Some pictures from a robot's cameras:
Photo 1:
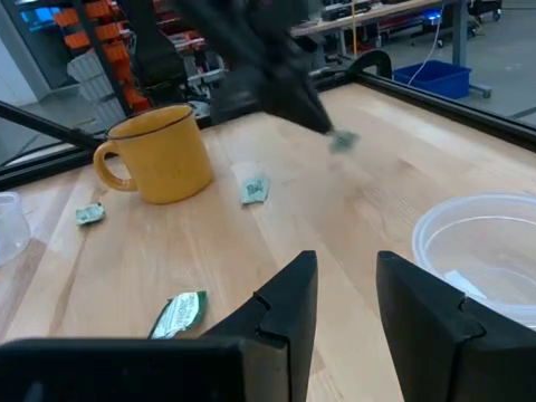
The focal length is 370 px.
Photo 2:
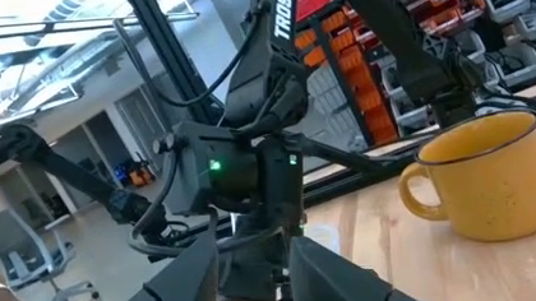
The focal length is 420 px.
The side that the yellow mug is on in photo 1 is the left.
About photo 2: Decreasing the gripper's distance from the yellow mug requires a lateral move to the right.
